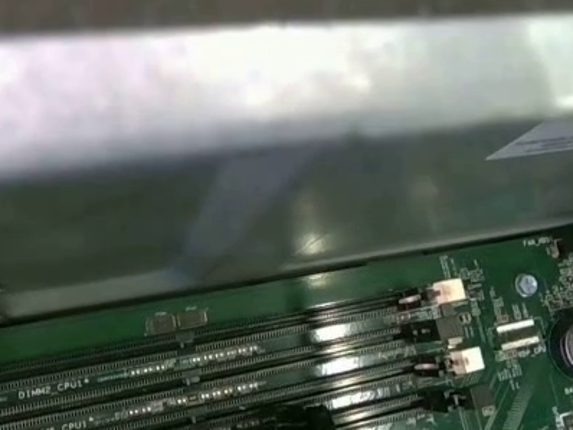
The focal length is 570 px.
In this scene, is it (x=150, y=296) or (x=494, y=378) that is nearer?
(x=150, y=296)

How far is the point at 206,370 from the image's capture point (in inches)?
6.36

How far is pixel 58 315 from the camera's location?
0.512 feet

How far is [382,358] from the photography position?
0.175 m

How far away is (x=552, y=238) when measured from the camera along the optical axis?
20.6 centimetres

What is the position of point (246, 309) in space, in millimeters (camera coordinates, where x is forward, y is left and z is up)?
(169, 12, -28)

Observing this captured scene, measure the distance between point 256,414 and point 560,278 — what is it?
0.389 feet

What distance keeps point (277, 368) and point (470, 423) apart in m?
0.065

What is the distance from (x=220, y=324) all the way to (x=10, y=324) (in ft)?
0.190

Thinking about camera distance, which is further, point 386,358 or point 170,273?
point 386,358

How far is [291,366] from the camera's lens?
16.8 cm

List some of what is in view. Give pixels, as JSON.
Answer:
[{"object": "case wall", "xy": [241, 97]}]

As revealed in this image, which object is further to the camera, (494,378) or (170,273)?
(494,378)

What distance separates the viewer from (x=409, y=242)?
6.97 inches

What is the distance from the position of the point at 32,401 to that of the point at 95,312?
2.8 cm

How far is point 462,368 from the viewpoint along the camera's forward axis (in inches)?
6.52

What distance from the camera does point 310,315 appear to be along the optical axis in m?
0.174

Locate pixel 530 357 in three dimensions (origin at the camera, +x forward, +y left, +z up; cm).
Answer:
(19.2, -8.1, -4.7)
